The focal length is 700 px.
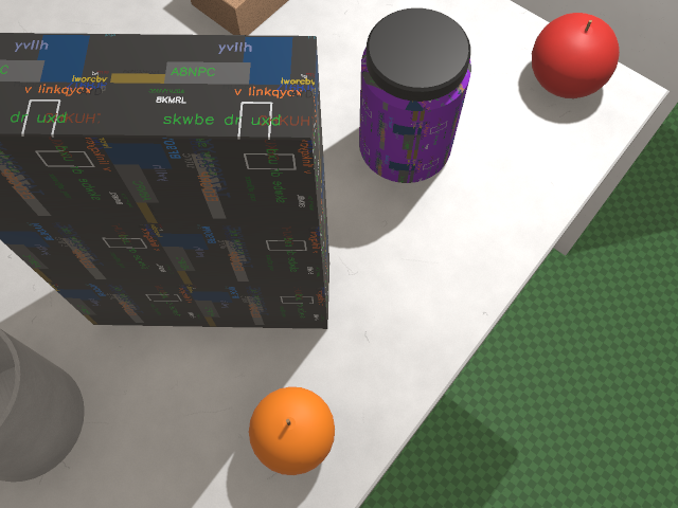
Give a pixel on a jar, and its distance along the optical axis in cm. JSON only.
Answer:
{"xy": [412, 93], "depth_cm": 48.0}

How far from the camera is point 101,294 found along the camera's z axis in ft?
1.582

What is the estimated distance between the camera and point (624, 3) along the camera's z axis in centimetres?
93.8

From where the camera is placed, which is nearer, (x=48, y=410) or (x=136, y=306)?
(x=48, y=410)

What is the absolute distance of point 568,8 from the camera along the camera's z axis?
39.62 inches

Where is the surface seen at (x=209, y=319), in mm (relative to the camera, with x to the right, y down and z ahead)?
(-98, 49, 527)

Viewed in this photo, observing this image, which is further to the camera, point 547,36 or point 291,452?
point 547,36

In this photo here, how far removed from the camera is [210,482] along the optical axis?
1.643 ft

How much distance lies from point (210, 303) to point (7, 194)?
0.576 ft

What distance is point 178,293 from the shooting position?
477 millimetres

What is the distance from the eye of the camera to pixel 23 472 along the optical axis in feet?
1.574

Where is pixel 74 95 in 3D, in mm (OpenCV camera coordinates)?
(-115, -69, 306)

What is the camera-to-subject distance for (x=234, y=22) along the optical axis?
2.092 feet

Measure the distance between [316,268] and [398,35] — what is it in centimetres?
18.4

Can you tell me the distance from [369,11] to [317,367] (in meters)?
0.349

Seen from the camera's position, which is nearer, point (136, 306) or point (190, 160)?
point (190, 160)

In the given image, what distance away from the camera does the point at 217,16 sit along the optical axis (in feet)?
2.141

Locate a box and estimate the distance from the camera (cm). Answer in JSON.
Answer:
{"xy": [167, 176], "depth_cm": 32.8}

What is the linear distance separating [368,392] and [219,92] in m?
0.289
